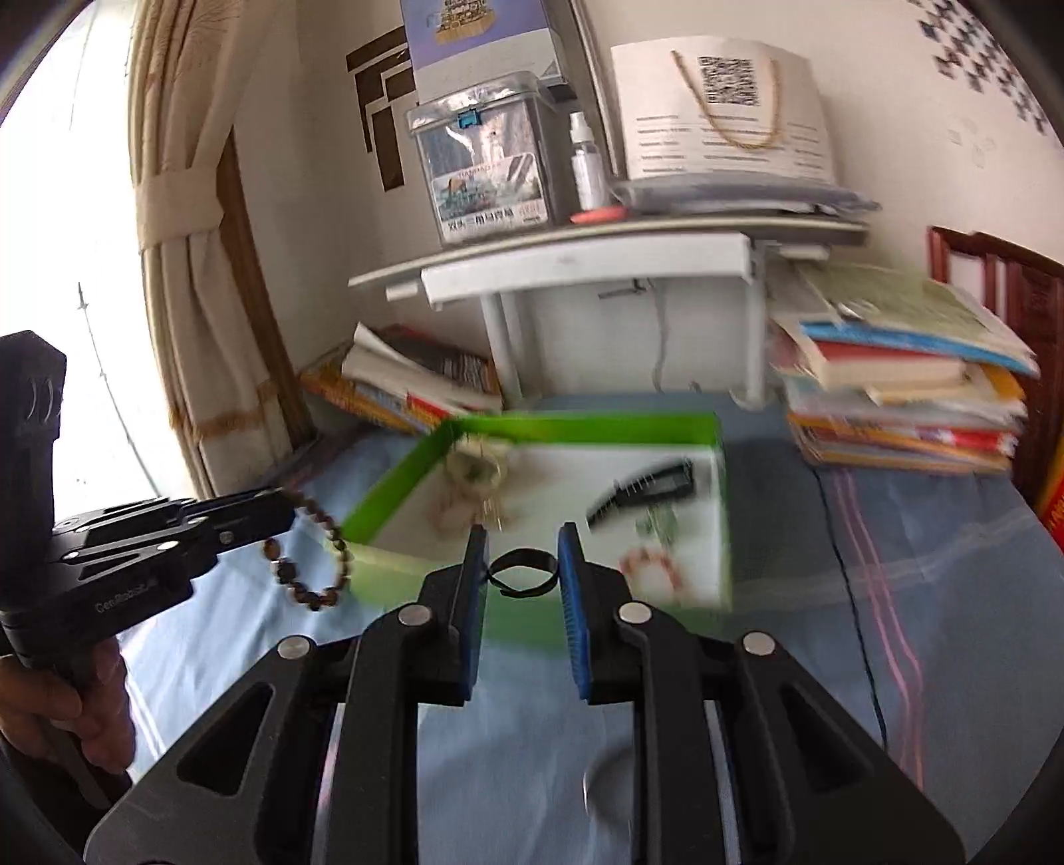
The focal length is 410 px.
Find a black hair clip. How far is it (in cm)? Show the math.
Position in the image: (670, 482)
Opposite edges: (592, 508), (694, 476)
Size in the image = √((694 − 592)² + (508 − 476)²) = 107 px
Real size ≈ 9.3 cm
Distance = focal length × real size / size in the image = 410 × 9.3 / 107 = 35.6 cm
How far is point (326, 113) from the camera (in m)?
0.484
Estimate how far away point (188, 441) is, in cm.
38.8
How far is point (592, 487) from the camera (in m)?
0.374
